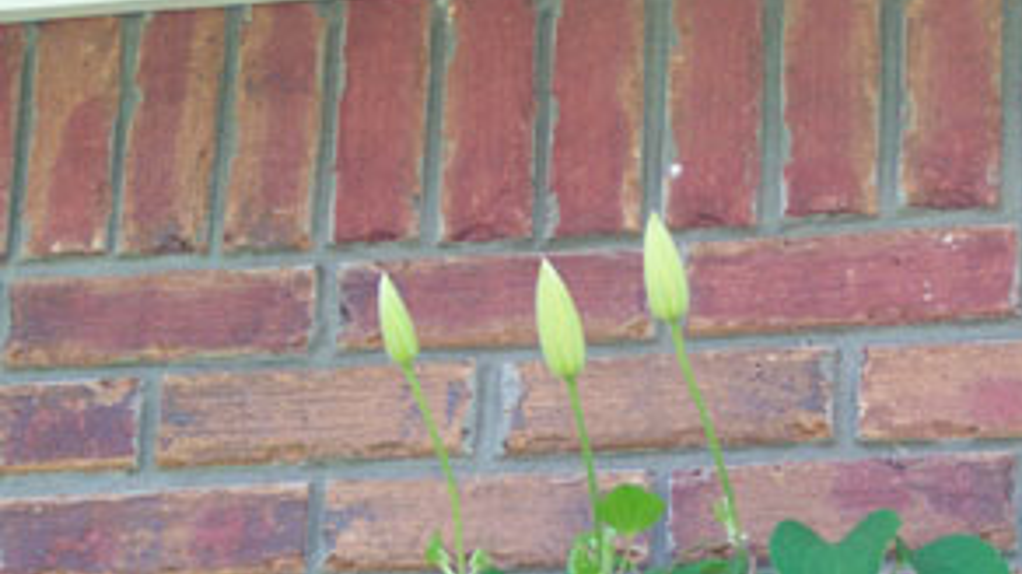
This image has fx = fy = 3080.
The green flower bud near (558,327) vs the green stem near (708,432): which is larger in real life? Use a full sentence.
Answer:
Physically, out of the green flower bud near (558,327) and the green stem near (708,432), the larger is the green stem.
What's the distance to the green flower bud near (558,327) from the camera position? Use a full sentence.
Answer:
Measured from the camera, the green flower bud near (558,327) is 1.63 m away.
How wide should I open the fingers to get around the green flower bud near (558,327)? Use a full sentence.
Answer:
A gripper closing on the green flower bud near (558,327) needs an opening of about 0.02 m.
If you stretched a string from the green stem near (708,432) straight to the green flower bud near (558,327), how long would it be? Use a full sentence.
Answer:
The green flower bud near (558,327) lies at a distance from the green stem near (708,432) of about 0.11 m.
